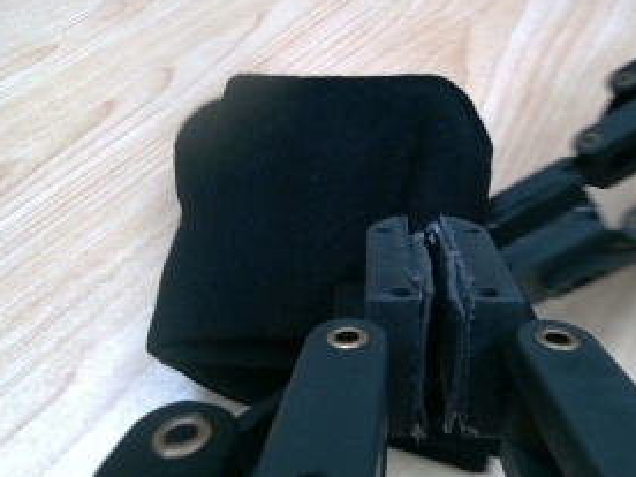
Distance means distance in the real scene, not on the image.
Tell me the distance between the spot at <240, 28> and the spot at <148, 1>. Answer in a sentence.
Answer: As the crow flies, the spot at <240, 28> to the spot at <148, 1> is 2.4 inches.
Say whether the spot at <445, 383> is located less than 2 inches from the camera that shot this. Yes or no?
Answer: no
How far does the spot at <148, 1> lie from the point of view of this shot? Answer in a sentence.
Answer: The camera is separated from the spot at <148, 1> by 11.3 inches.
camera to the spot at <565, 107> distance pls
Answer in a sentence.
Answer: Looking through the camera, the spot at <565, 107> is about 8.7 inches away.
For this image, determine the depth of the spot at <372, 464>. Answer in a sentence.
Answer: The distance between the camera and the spot at <372, 464> comes out to 2.0 inches.
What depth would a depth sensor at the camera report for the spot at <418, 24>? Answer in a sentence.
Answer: The spot at <418, 24> lies at roughly 10.5 inches from the camera.
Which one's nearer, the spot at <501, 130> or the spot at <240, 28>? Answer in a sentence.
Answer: Of the spot at <501, 130> and the spot at <240, 28>, the one in front from the camera's view is the spot at <501, 130>.
